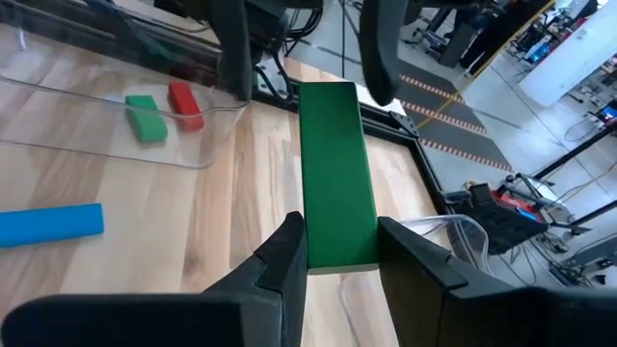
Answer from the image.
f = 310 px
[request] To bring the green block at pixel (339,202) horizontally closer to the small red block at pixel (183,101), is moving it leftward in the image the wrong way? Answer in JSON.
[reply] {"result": "no"}
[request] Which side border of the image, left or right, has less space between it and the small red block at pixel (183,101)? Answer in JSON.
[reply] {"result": "left"}
